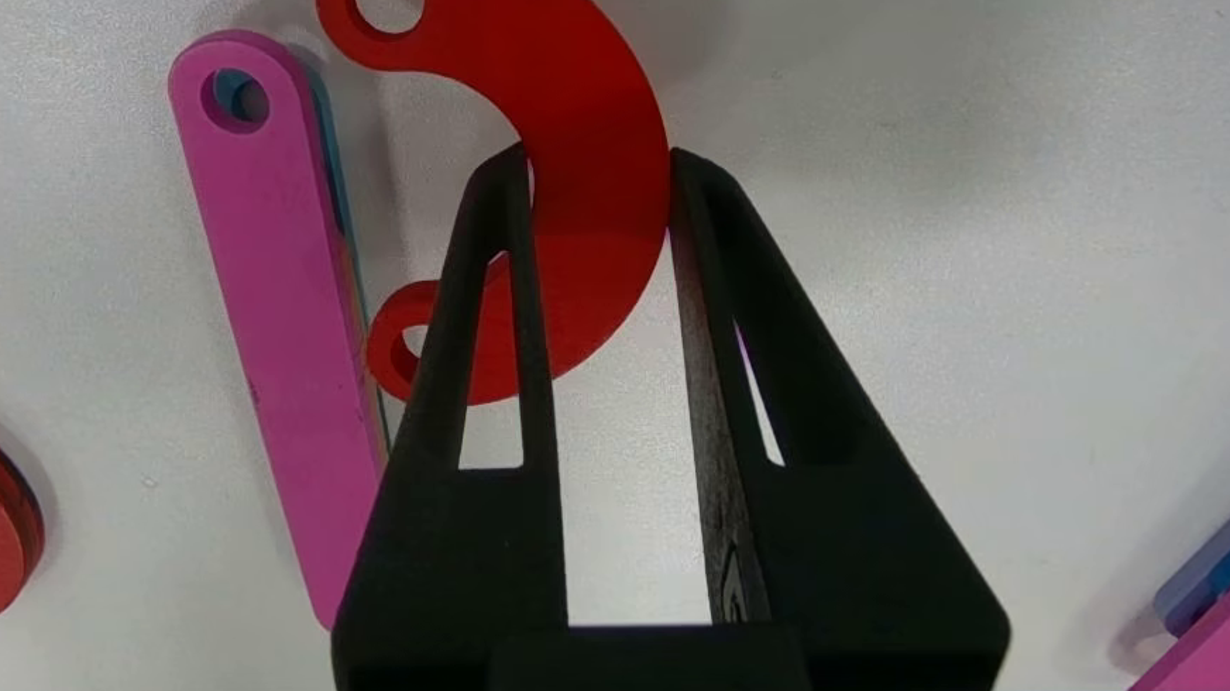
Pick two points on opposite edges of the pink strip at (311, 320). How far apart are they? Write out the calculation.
Real size ≈ 2.2 cm
Edge pixels: (236, 340), (359, 308)
Apparent size = √((359 − 236)² + (340 − 308)²) = 127 px
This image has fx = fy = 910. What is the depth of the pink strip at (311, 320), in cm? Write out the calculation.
Depth = focal length × real size / apparent size = 910 × 2.2 / 127 = 15.8 cm
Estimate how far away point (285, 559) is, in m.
0.193
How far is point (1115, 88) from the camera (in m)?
0.125
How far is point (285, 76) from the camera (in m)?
0.125
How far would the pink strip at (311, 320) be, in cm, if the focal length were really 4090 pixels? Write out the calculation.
Depth = focal length × real size / apparent size = 4090 × 2.2 / 127 = 70.9 cm
